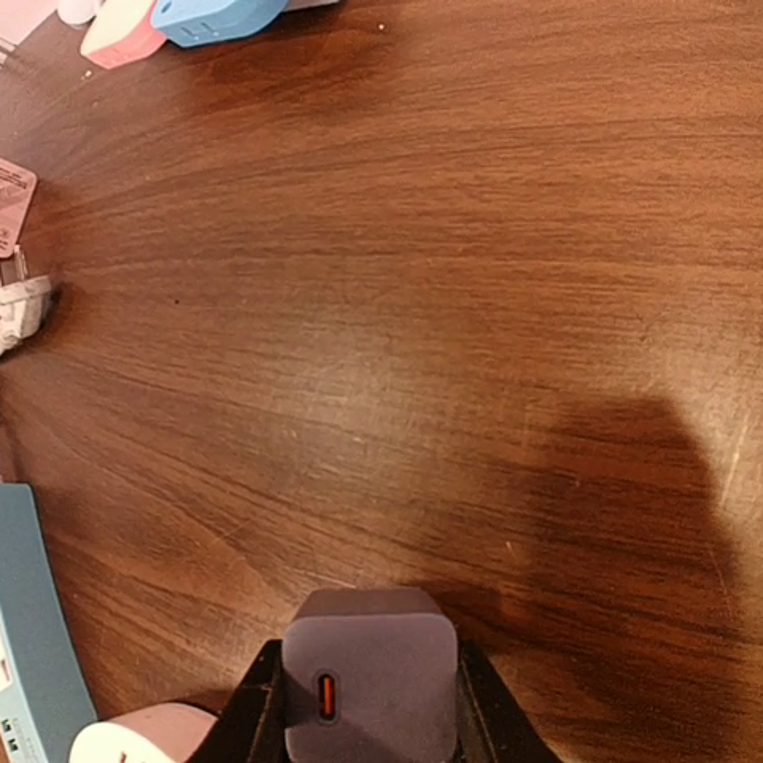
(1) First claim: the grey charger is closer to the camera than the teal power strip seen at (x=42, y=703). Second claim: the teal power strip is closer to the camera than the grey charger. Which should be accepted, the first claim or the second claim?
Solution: the first claim
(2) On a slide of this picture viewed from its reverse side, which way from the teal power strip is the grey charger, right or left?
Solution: left
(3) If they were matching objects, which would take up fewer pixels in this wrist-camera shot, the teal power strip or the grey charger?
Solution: the teal power strip
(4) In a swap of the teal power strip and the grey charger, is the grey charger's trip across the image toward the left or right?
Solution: left
